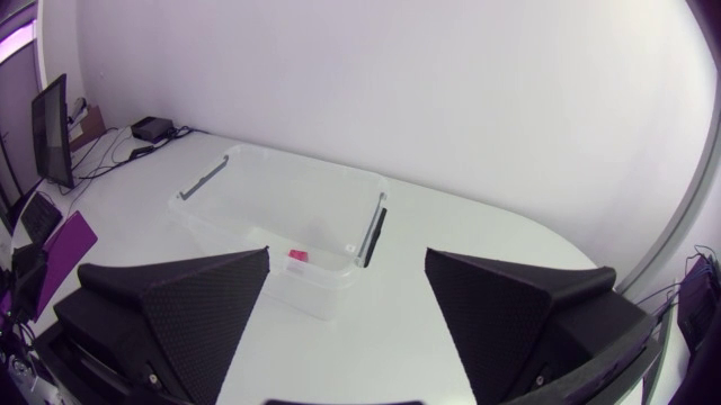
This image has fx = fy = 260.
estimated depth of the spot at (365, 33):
0.483m
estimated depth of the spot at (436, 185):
0.649m
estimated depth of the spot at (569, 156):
0.449m
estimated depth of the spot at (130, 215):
0.488m
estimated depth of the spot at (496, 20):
0.364m
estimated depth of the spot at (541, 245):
0.495m
